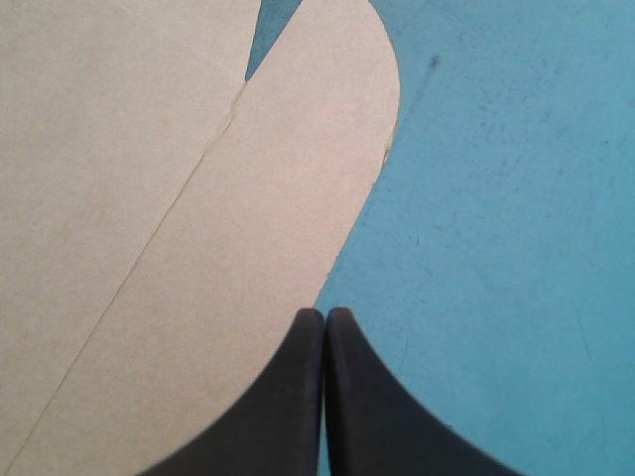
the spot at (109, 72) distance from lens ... 28.0 centimetres
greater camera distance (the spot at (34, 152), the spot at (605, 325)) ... The spot at (605, 325)
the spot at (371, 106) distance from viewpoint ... 31.1 centimetres
